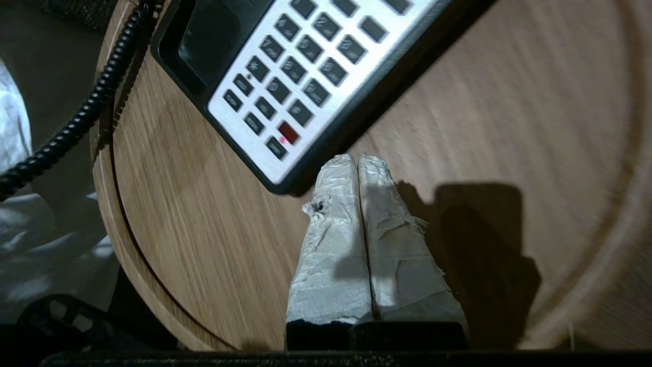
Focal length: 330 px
Q1. Camera-to-surface at [290, 114] range?
A1. It's about 20 cm away.

Q2. How far away does the surface at [281, 253] sit from the point where this was shot?
A2. Its depth is about 24 cm.

Q3. depth of the surface at [0, 98] relative to the surface at [293, 80], how much more
A3. The surface at [0, 98] sits 16 cm further back.

Q4. Estimate depth: the surface at [571, 262].
A4. Depth: 18 cm.

